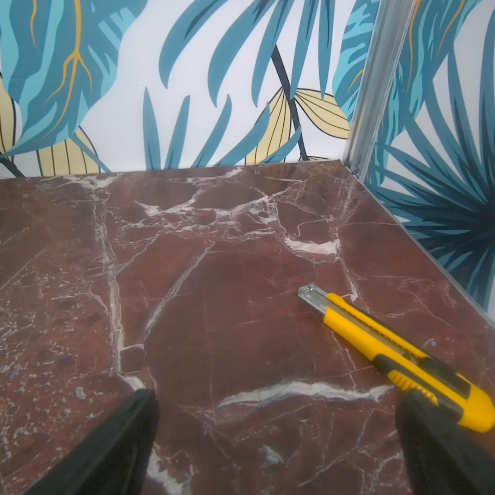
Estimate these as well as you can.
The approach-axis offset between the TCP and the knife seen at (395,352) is 9.6 cm.
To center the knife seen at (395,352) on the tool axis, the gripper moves 9.2 cm right and 7.9 cm down.
